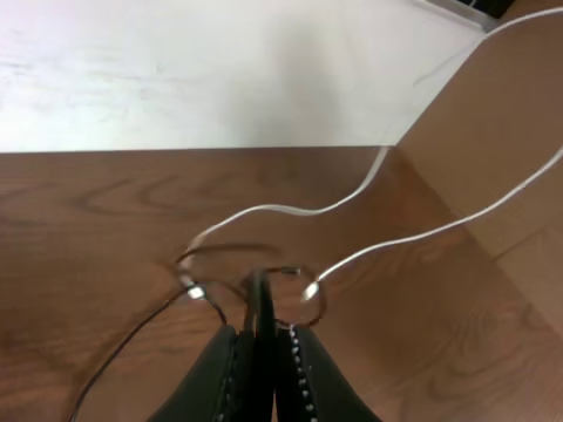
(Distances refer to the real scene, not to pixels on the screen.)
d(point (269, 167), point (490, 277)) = 588 millimeters.
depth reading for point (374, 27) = 706 millimeters.
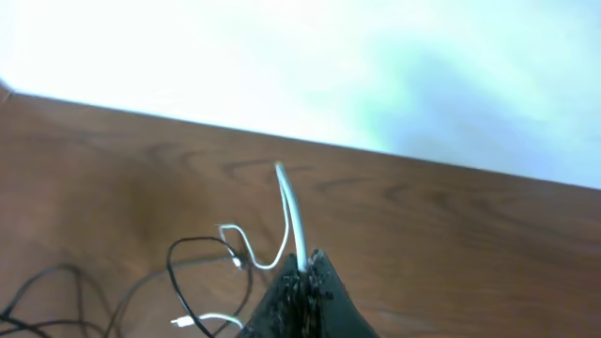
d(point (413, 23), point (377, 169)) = 299 millimeters.
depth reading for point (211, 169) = 658 millimeters.
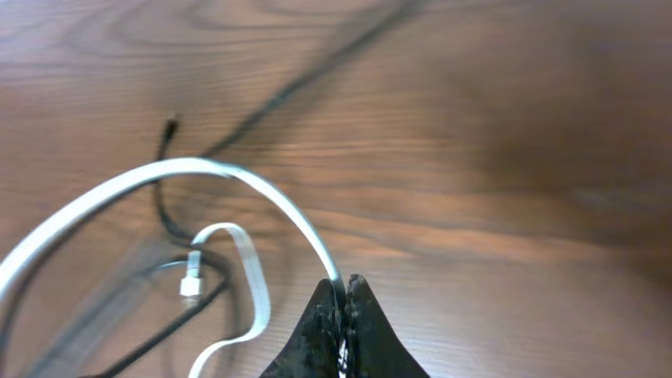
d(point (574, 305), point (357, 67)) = 231 millimeters.
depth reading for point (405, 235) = 247 millimeters.
